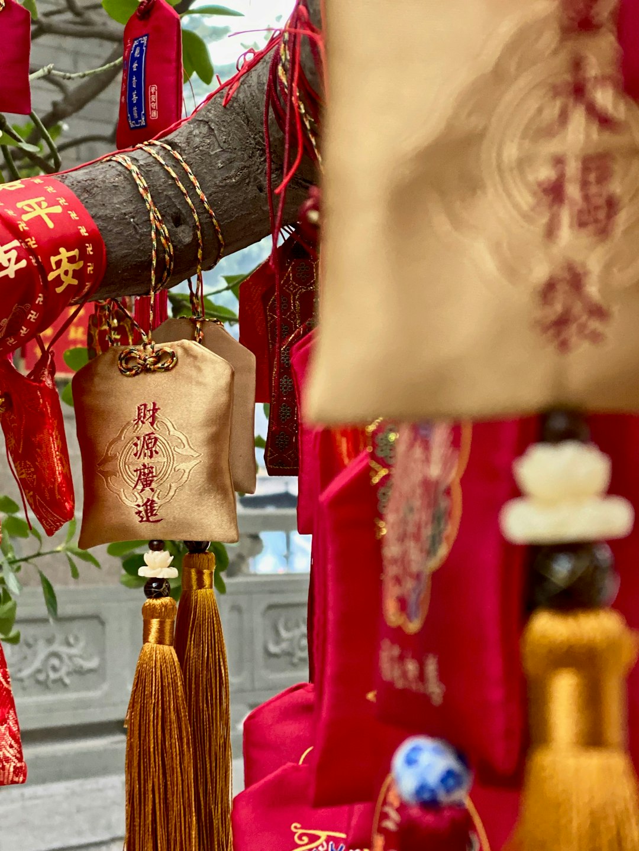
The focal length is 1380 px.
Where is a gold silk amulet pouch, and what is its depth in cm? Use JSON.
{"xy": [156, 444], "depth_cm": 66.5}
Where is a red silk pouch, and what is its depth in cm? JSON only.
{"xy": [454, 592], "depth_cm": 40.1}
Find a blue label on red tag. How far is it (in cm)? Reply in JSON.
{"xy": [137, 84], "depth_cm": 72.2}
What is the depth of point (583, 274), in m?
0.37
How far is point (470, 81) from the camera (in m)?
0.37
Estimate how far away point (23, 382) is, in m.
0.69
